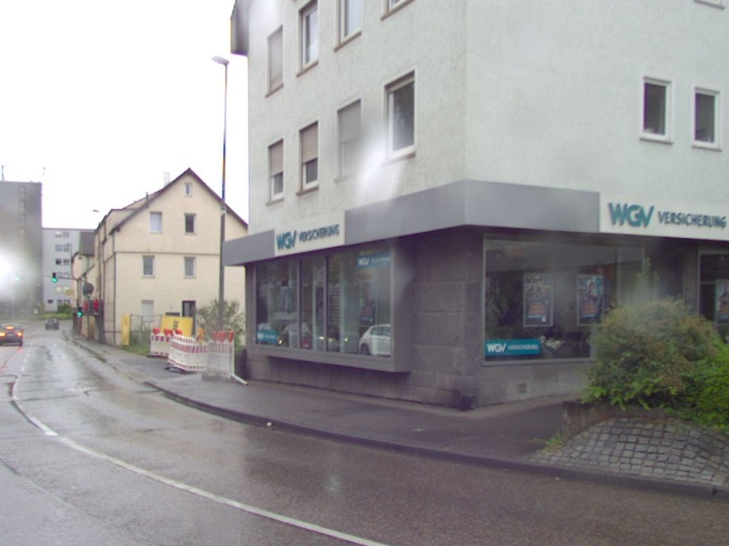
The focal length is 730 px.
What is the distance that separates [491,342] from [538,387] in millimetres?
1294

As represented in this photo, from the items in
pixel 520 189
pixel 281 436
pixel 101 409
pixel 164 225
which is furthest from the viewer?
pixel 164 225

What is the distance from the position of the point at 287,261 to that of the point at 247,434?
21.5 feet

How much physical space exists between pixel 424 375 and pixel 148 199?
47927 millimetres

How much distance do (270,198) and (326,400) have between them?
21.9 ft

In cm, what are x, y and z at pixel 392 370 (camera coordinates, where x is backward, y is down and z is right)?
(-1330, 172, 48)

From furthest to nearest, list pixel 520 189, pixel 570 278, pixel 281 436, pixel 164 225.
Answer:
pixel 164 225 > pixel 570 278 > pixel 520 189 > pixel 281 436

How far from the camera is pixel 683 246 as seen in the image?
49.4 ft

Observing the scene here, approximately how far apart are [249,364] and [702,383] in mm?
13424

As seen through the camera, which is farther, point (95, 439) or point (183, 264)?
point (183, 264)

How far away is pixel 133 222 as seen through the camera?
155 feet

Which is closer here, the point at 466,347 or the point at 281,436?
the point at 281,436

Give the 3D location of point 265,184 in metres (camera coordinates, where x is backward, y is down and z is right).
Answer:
(-19.43, -2.25, -2.66)

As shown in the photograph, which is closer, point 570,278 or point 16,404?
point 16,404

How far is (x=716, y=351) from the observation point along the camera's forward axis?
8658 millimetres

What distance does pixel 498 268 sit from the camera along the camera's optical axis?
1310 centimetres

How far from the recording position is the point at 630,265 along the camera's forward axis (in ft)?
53.7

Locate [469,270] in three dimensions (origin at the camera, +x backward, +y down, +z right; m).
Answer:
(-12.21, -0.03, 1.68)

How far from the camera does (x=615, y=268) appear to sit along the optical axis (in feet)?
54.9

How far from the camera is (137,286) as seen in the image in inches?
1857

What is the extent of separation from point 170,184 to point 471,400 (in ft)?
146

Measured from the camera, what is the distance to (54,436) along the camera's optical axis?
10.5m

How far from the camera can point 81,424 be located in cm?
1180
